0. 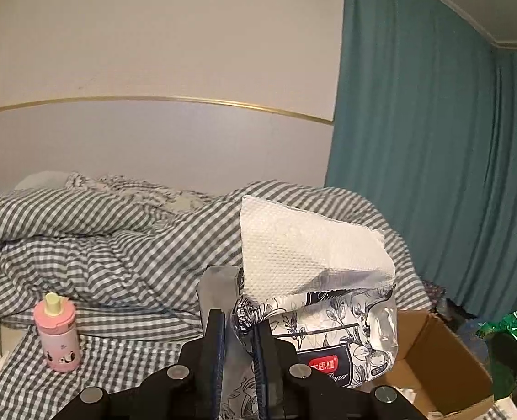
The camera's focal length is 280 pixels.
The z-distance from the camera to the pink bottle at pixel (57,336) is 359 mm.
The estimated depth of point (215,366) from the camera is 76 mm.
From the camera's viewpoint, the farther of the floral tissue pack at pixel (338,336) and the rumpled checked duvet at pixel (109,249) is the rumpled checked duvet.
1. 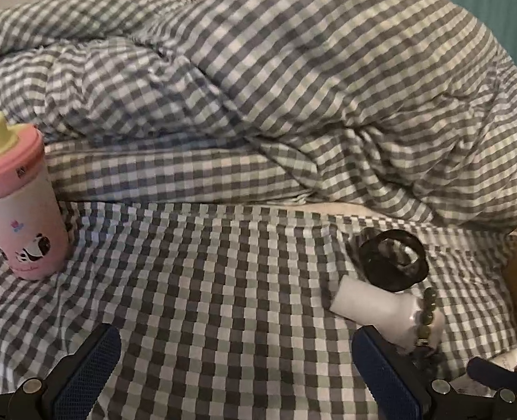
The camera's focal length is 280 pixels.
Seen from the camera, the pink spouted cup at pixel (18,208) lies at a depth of 165 mm.
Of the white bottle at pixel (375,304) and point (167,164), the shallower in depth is the white bottle at pixel (375,304).
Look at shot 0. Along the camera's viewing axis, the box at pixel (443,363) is 420 mm out.
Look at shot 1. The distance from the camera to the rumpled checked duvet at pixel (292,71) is 239 mm.
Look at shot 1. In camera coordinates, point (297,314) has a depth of 213 mm.
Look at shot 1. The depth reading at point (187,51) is 221 mm.
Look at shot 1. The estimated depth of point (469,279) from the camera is 257 mm.
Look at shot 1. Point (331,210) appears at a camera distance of 324 mm.
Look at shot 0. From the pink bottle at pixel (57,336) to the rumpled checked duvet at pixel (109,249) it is 226 mm.
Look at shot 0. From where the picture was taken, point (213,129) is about 1307 mm away.
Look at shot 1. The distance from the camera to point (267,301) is 219 mm.
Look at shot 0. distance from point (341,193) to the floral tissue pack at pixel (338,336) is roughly 746 mm
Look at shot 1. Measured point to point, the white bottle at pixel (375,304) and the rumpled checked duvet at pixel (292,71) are 212 mm apart.
